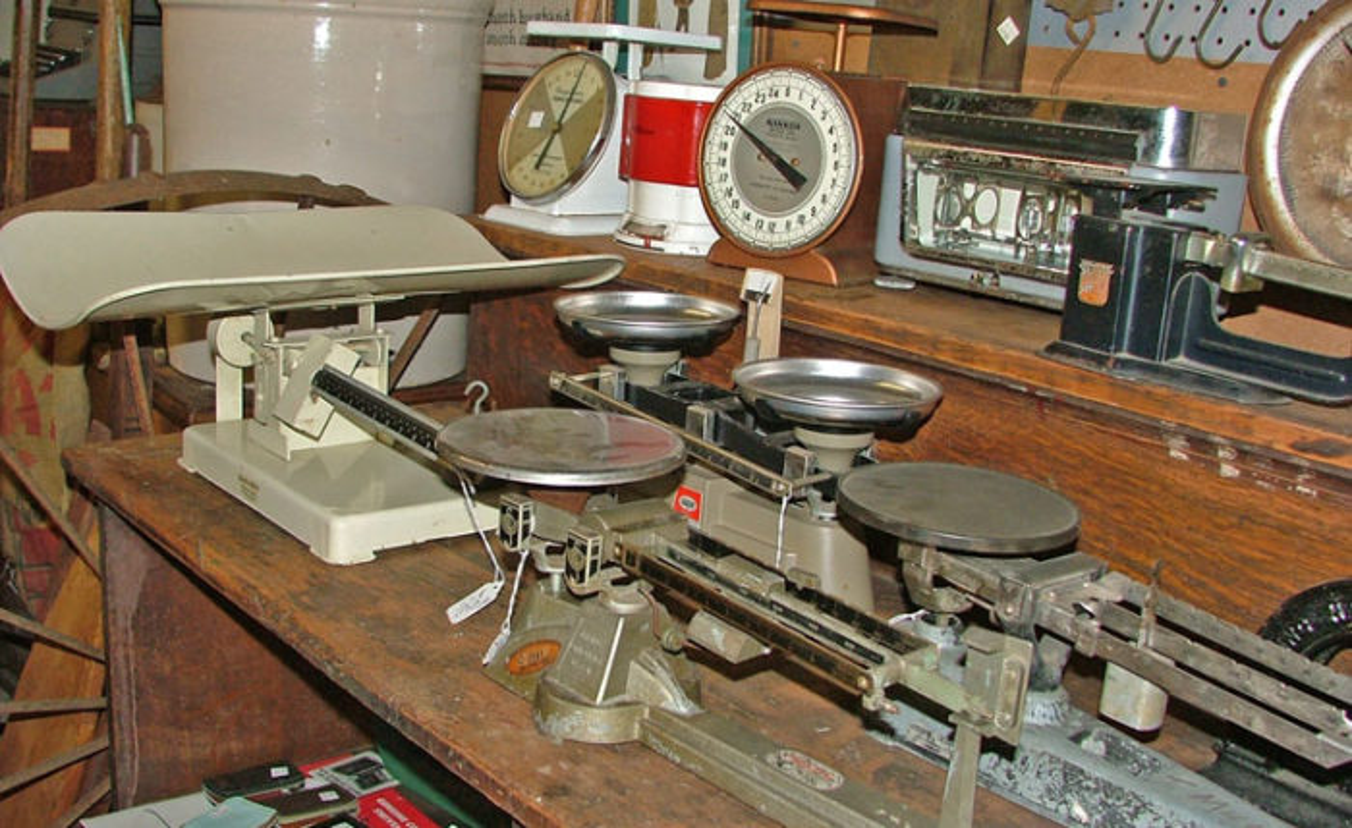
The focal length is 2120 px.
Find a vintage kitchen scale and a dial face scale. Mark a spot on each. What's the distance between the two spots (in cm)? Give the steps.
Vintage kitchen scale: pixel (578, 130), depth ≈ 200.4 cm
Dial face scale: pixel (779, 161), depth ≈ 174.2 cm
Gap in the image plane ≈ 18.7 cm
Depth gap = 200.4 − 174.2 = 26.2 cm
Distance = √(gap in the image plane² + depth gap²) = √(18.7² + 26.2²) = 32.2 cm
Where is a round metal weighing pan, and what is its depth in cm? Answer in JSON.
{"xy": [837, 392], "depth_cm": 157.0}
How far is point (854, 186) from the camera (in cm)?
169.7
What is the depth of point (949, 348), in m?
1.578
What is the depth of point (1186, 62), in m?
1.685
